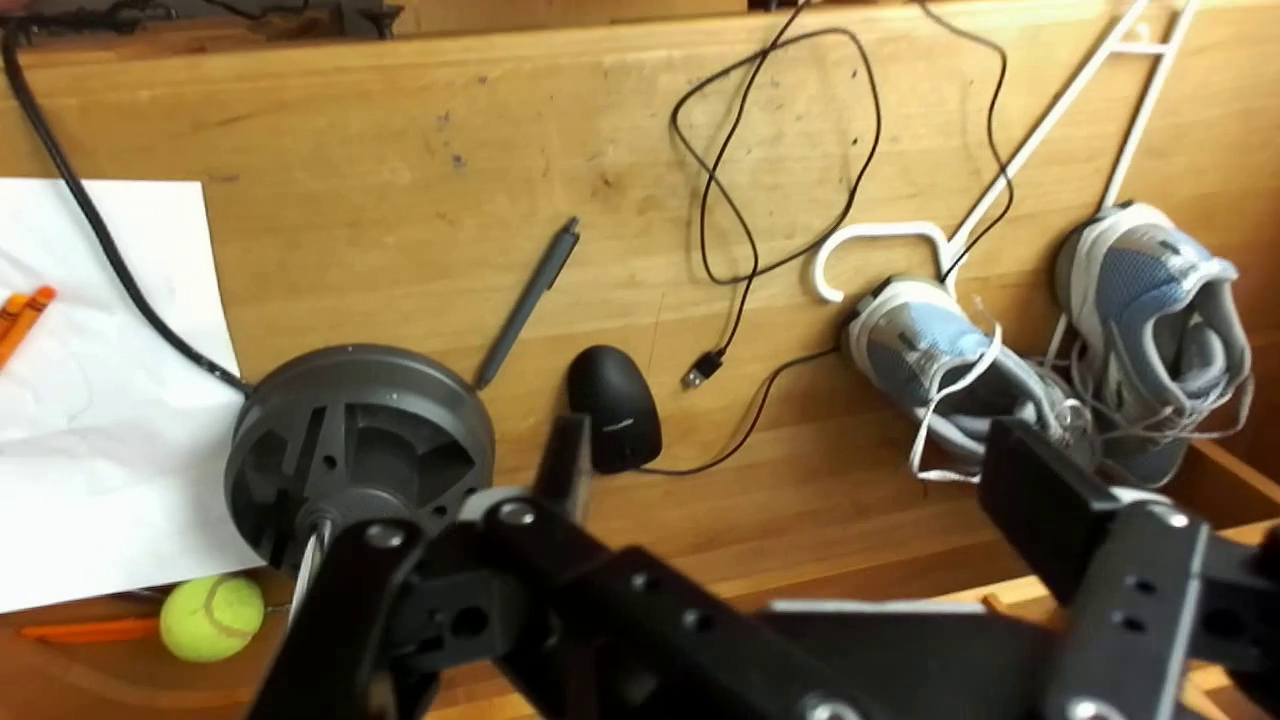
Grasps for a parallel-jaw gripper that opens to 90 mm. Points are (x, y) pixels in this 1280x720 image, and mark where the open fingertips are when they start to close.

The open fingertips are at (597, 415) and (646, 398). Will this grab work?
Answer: No

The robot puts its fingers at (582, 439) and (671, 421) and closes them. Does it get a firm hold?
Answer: Yes

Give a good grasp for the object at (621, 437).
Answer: [[579, 424], [663, 388]]

